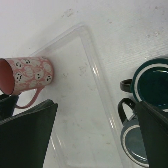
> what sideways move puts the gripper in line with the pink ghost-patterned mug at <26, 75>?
6.5 inches to the left
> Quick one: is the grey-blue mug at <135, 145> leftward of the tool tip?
No
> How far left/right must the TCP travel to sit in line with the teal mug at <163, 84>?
3.6 inches to the right
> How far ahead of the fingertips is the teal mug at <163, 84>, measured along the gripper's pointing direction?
About 1.9 inches
